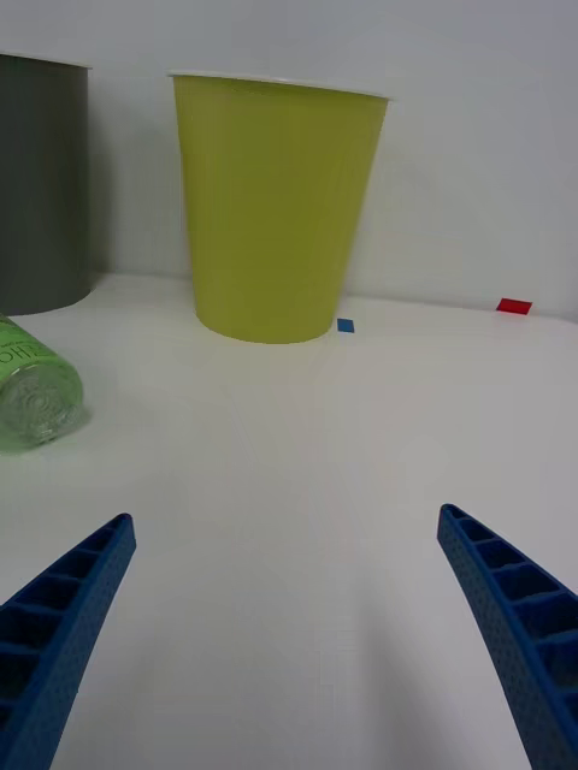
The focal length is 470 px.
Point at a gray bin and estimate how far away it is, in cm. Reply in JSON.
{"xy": [42, 118], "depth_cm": 41.6}
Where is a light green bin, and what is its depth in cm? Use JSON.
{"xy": [273, 199], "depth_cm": 40.3}
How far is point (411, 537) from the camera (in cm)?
27.8
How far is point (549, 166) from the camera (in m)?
0.552
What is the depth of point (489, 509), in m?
0.304
